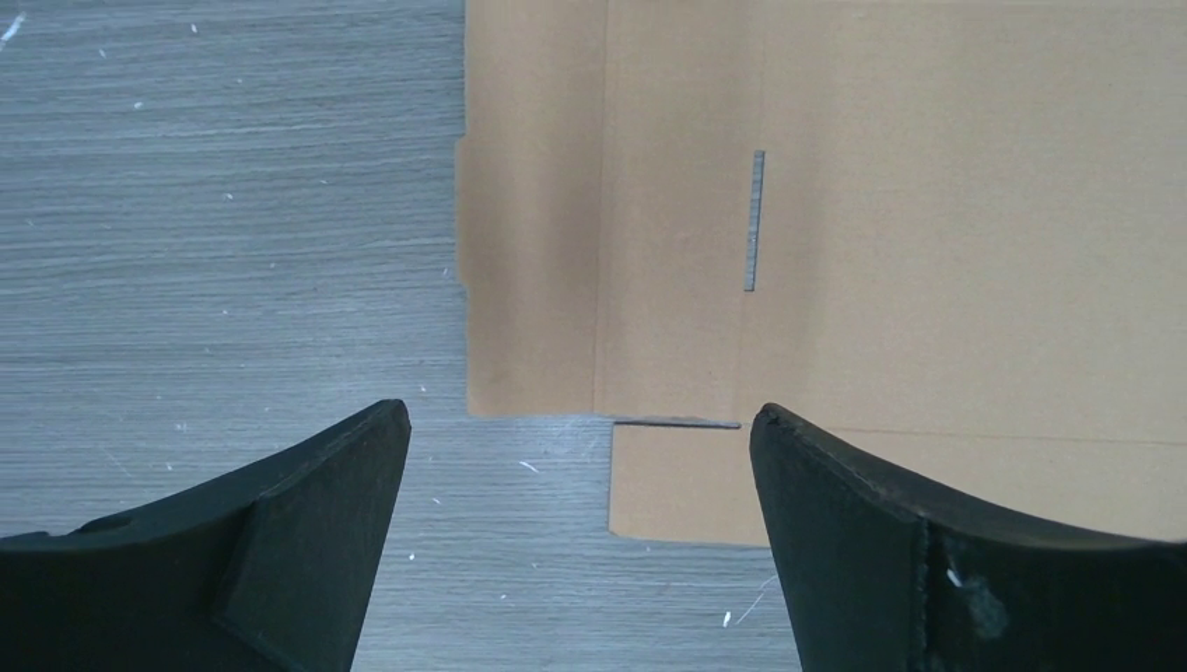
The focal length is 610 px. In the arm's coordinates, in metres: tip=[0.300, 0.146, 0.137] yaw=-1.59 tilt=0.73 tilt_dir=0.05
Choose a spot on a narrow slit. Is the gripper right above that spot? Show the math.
Narrow slit: pixel (760, 154)
Where the gripper would land: (595, 343)
Offset right in the image ≈ 0.069 m
Offset up in the image ≈ 0.081 m
Image right, in the arm's axes = (cos(yaw), sin(yaw)) = (cos(-1.59), sin(-1.59)) = (-0.019, -1.000)
Image up, in the arm's axes = (-sin(yaw), cos(yaw)) = (1.000, -0.019)
Move = offset right × image right + offset up × image up = 0.069 × (-0.019, -1.000) + 0.081 × (1.000, -0.019) = (0.080, -0.071) m
New position = tip + move = (0.300, 0.146) + (0.080, -0.071) = (0.380, 0.075) m
Distance to move = √(0.080² + (-0.071)²) = 0.107 m
Lined up (within 0.02 m)? 0.107 ≥ 0.02, so no
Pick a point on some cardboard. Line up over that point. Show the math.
Cardboard: pixel (958, 322)
Where the gripper would land: (595, 343)
Offset right in the image ≈ 0.160 m
Offset up in the image ≈ 0.010 m
Image right, in the arm's axes = (cos(yaw), sin(yaw)) = (cos(-1.59), sin(-1.59)) = (-0.019, -1.000)
Image up, in the arm's axes = (-sin(yaw), cos(yaw)) = (1.000, -0.019)
Move = offset right × image right + offset up × image up = 0.160 × (-0.019, -1.000) + 0.010 × (1.000, -0.019) = (0.007, -0.160) m
New position = tip + move = (0.300, 0.146) + (0.007, -0.160) = (0.307, -0.014) m
Distance to move = √(0.007² + (-0.160)²) = 0.160 m
Already lined up (within 0.02 m)? 0.160 ≥ 0.02, so no
